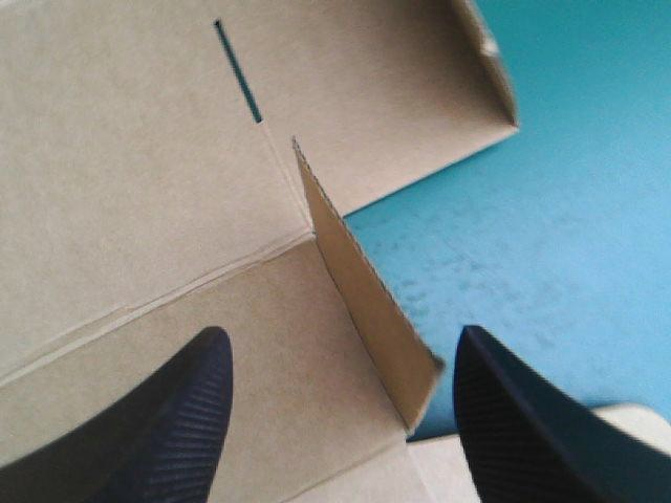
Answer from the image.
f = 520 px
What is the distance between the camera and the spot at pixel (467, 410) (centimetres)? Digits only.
11
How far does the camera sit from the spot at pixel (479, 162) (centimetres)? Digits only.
25
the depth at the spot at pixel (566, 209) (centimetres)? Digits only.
24
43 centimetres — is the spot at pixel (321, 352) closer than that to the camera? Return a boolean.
true
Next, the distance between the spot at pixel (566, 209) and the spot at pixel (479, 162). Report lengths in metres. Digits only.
0.04
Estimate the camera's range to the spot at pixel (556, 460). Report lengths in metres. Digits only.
0.07
